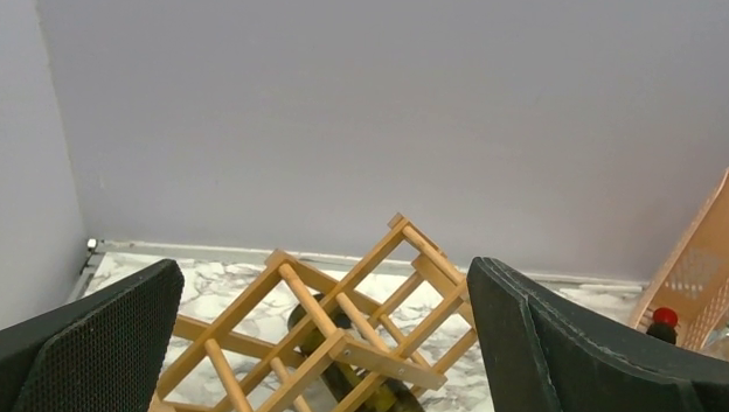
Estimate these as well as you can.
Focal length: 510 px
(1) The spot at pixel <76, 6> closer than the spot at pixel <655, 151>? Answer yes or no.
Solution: Yes
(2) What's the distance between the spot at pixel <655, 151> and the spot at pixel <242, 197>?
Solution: 64.4 cm
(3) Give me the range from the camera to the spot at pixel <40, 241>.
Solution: 65.4 cm
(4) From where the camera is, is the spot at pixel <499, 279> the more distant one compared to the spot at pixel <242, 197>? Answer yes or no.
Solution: No
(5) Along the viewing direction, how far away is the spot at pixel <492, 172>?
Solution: 78.8 cm
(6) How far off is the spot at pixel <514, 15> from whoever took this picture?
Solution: 64.7 cm
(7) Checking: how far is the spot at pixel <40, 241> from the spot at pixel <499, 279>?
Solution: 70.4 cm
